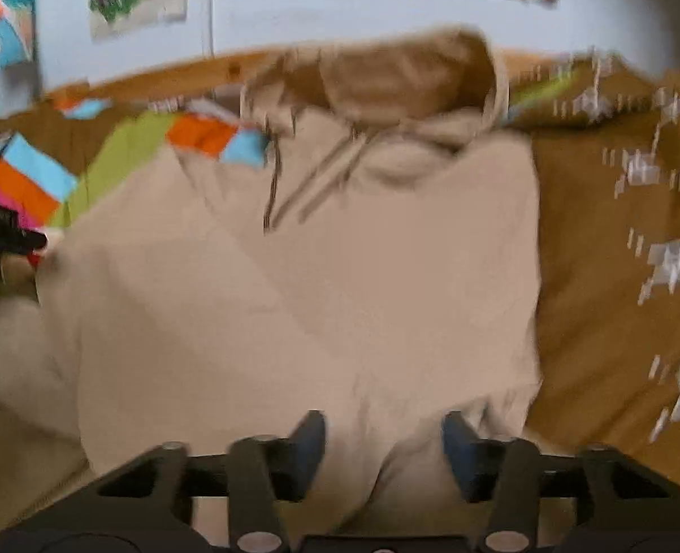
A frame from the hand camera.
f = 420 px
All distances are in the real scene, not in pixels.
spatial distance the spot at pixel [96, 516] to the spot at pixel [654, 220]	31 cm.
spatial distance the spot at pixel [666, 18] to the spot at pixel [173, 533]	69 cm.
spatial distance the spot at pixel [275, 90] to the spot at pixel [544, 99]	30 cm.
